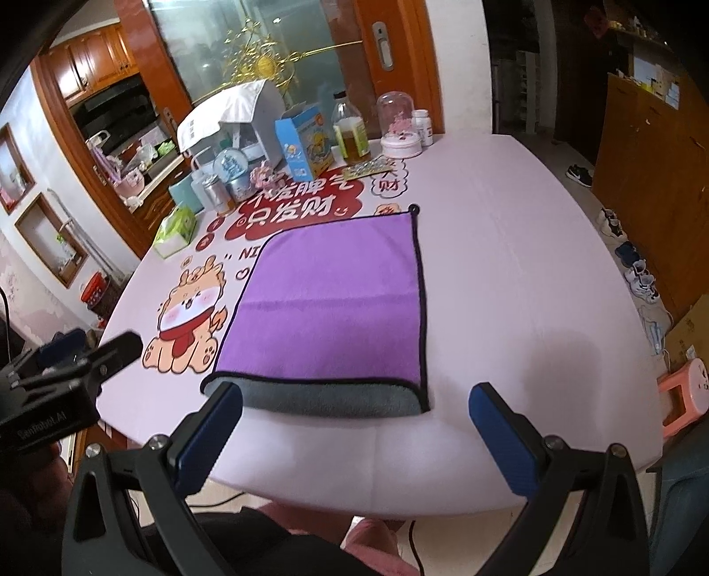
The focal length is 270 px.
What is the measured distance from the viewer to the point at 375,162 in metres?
0.60

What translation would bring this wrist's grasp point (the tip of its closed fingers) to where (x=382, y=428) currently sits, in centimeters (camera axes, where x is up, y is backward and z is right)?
(-9.6, -14.1, 2.8)

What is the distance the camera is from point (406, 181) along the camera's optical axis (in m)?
0.53

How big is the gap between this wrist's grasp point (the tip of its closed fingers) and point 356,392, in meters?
0.17

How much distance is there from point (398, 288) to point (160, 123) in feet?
9.16

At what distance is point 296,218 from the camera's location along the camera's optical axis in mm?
536

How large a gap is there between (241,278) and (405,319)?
1.008 feet

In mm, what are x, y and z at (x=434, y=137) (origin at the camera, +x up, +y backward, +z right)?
(497, -668, 234)

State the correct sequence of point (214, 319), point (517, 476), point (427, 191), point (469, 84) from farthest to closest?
point (469, 84)
point (427, 191)
point (214, 319)
point (517, 476)

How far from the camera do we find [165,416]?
0.33 m

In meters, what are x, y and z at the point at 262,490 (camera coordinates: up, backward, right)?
(-0.216, -0.248, -0.109)

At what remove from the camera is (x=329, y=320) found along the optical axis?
36.2 cm

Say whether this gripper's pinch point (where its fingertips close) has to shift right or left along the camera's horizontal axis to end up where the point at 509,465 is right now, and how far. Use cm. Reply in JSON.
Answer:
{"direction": "right", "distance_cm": 5.3}

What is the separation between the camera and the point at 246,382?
0.32m

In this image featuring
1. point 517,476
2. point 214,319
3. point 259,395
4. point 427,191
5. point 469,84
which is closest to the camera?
point 517,476

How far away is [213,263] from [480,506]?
60.9cm

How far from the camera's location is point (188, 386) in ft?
1.15

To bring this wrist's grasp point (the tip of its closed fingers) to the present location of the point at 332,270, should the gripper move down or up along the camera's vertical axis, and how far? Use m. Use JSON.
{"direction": "up", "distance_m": 0.089}

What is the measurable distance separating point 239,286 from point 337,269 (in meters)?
0.19

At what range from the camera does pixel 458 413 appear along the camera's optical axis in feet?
0.85

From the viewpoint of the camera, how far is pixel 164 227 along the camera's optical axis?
558 mm

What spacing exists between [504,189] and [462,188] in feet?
0.30

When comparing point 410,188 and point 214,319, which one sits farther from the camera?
point 410,188

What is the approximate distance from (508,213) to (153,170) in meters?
2.04

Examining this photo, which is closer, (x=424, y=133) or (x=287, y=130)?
(x=287, y=130)

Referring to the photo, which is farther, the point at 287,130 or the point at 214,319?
the point at 287,130

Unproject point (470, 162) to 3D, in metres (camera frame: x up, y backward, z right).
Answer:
(0.341, -0.543, 0.275)
